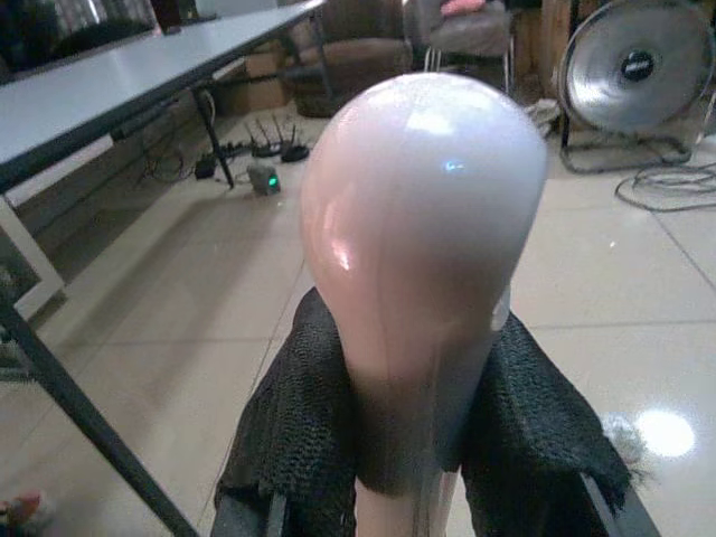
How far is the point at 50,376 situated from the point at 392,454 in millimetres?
536

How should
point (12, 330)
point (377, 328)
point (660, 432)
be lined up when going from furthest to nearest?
point (660, 432)
point (12, 330)
point (377, 328)

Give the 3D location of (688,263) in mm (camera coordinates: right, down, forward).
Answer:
(742, -16, 1031)

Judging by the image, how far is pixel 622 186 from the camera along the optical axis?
1.347 metres

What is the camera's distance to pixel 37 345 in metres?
0.471

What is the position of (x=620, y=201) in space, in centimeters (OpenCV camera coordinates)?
(73.0, -19.5, 128.4)

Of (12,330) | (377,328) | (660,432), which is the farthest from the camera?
(660,432)

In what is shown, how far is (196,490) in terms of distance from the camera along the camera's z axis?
31.20 inches

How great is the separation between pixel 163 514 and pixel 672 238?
4.023 ft

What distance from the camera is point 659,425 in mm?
754

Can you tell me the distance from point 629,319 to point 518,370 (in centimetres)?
101.0

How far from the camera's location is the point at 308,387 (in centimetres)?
6.4

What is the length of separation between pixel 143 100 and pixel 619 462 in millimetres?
728

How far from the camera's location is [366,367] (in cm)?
5.9

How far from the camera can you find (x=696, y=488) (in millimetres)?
672

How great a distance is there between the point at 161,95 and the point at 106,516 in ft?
2.342

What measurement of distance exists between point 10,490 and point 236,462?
1110mm

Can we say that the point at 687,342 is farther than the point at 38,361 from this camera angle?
Yes

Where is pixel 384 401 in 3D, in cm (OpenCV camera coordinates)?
(0.3, 1.8, 6.2)

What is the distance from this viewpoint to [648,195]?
1285 millimetres

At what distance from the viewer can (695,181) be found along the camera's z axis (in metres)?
1.294

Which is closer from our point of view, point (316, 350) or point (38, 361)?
point (316, 350)
